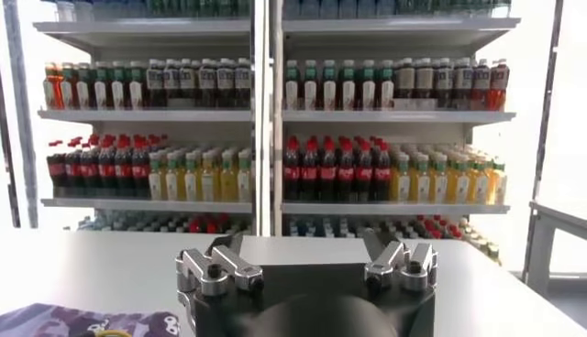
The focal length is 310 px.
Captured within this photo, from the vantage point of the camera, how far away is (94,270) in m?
0.51

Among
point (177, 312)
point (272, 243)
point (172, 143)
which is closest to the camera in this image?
point (177, 312)

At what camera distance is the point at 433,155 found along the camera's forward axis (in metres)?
1.18

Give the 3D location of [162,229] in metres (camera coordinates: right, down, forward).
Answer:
(-0.579, 0.247, 1.308)

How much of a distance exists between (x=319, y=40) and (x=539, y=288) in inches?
47.86

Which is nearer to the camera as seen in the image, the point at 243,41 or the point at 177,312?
the point at 177,312

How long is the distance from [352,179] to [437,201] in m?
0.33

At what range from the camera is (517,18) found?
3.645 feet

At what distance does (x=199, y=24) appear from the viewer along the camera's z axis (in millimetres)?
1155

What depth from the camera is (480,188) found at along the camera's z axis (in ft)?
3.76

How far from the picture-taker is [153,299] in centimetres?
42.9

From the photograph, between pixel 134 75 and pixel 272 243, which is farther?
pixel 134 75

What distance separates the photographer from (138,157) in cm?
121.8

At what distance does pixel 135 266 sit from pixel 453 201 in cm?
109.0

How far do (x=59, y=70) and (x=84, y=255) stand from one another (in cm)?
104.3

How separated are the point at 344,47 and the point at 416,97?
0.44 m

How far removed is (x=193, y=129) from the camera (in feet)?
4.81

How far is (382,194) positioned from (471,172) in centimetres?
34.5

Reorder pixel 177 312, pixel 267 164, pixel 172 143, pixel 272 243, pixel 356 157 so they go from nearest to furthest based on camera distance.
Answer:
pixel 177 312, pixel 272 243, pixel 267 164, pixel 356 157, pixel 172 143

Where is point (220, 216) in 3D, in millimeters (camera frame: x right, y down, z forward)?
(-349, 203, 1390)

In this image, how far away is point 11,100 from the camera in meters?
1.86

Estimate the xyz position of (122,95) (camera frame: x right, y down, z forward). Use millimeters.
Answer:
(-703, -309, 1217)

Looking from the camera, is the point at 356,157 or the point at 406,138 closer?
the point at 356,157
